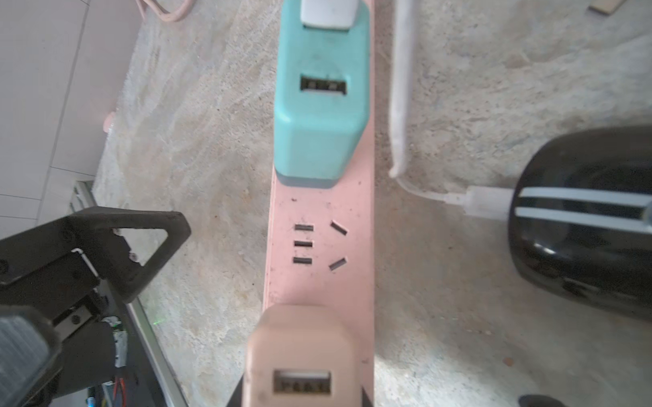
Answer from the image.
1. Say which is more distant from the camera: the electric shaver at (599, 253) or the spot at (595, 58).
It's the spot at (595, 58).
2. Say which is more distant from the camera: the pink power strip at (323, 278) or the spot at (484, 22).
It's the spot at (484, 22).
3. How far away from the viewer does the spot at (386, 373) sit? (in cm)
About 14.3 cm from the camera.
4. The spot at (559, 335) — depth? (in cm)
11.4 cm from the camera.
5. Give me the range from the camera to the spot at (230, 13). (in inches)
It's roughly 10.0 in from the lens.
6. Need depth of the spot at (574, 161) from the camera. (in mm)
It's about 95 mm away.
